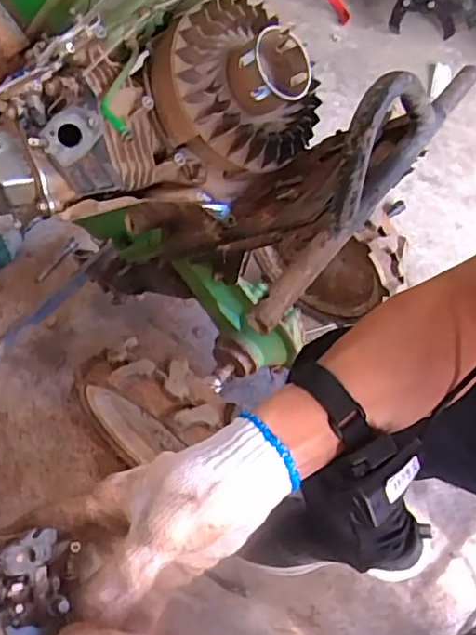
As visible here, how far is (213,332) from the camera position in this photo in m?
1.115

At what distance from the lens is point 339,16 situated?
1843mm

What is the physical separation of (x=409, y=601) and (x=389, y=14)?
5.644 feet

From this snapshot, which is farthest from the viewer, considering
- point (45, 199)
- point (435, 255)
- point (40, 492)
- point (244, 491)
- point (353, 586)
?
point (435, 255)

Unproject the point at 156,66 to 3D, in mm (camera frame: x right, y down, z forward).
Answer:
(-78, -241, 556)

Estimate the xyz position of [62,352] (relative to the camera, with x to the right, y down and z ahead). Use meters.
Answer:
(-0.340, 0.068, 1.136)

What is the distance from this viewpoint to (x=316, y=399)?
39.3 cm

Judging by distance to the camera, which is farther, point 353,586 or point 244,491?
point 353,586

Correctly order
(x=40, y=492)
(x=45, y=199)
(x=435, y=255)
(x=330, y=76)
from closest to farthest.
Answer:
(x=45, y=199)
(x=40, y=492)
(x=435, y=255)
(x=330, y=76)

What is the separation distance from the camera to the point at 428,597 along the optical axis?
82.9 cm

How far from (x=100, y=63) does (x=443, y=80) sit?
1423 mm

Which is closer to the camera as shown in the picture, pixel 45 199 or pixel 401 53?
pixel 45 199

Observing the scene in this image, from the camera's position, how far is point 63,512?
36.0 cm

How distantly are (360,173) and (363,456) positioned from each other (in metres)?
0.222

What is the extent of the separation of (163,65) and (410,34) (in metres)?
1.391

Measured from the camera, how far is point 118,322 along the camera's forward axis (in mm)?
1162

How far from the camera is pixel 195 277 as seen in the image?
86.4cm

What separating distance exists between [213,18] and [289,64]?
0.305 ft

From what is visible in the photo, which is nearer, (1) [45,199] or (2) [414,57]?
(1) [45,199]

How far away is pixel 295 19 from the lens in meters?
1.862

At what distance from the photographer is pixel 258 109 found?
556 millimetres

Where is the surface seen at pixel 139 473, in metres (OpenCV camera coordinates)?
(-0.061, 0.098, 0.366)

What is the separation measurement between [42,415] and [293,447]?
0.746m
